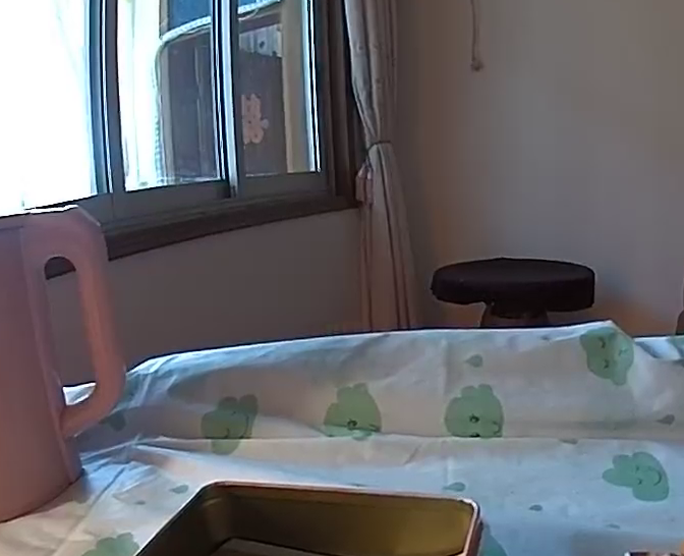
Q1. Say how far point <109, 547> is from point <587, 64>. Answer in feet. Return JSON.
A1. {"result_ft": 8.3}

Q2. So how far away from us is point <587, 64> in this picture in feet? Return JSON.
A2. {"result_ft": 7.7}

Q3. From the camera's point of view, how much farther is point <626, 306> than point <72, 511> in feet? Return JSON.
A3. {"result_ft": 6.6}

